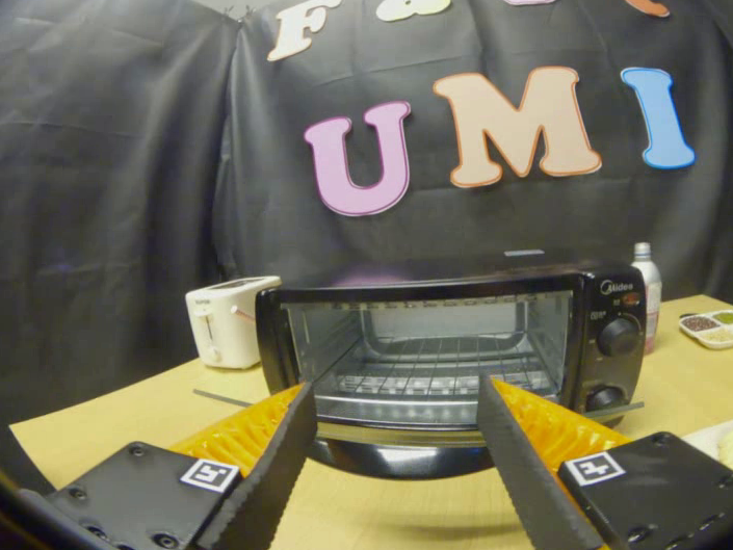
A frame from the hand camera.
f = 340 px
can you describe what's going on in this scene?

a gripper with two dark jaws and orange-yellow parts is facing a black midea countertop oven on a light wood table. other items sit around the oven, including a pale slot appliance, a bottle and a small divided dish. behind it all is a black cloth backdrop with big colorful letters on it.

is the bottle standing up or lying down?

the bottle is standing upright.

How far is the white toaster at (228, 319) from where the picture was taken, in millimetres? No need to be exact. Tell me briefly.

Close to 563 mm.

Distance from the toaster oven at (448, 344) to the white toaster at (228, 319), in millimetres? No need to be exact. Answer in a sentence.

I'd say 372 mm.

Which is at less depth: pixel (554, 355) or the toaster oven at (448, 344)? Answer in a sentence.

That's pixel (554, 355).

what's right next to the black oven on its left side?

a white toaster is sitting next to it on the left.

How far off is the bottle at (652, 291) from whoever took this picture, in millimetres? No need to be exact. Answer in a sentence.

It's about 361 mm away.

